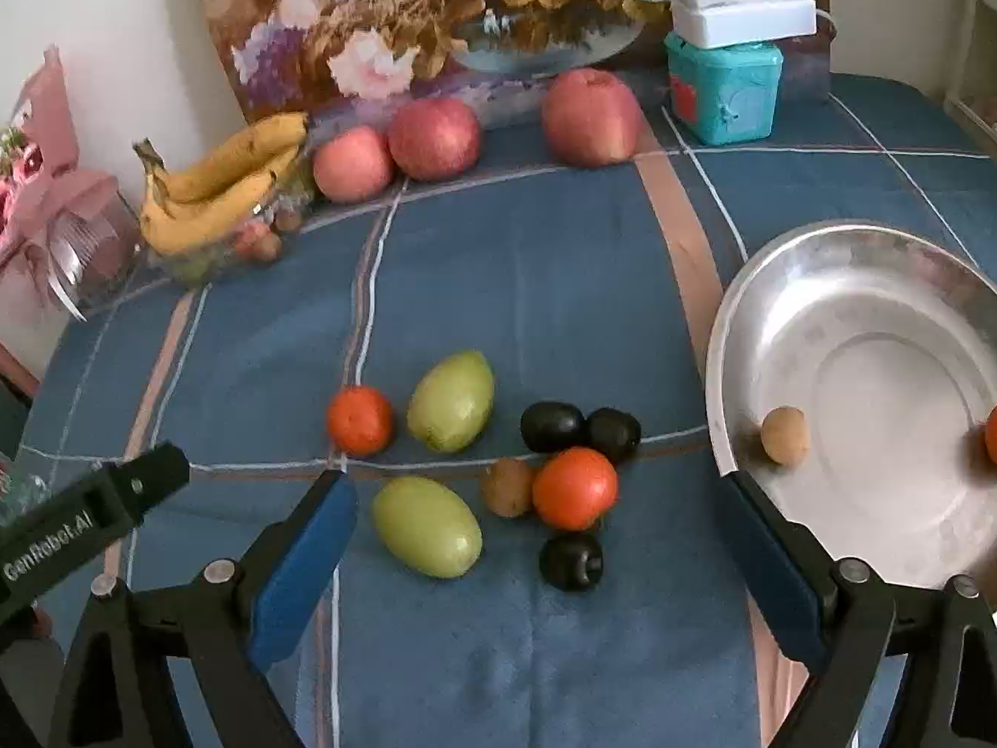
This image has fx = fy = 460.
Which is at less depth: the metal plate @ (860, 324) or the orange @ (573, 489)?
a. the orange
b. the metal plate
a
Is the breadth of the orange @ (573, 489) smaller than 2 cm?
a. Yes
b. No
b
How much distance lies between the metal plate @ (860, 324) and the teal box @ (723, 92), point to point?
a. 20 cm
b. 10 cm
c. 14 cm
a
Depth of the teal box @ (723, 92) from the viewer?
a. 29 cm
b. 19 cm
a
